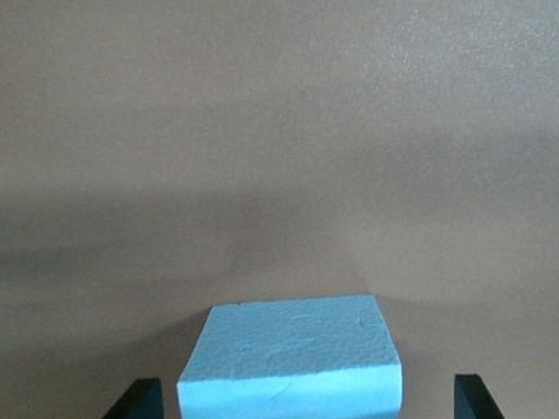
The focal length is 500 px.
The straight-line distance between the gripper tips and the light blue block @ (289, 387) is 0.036 m.
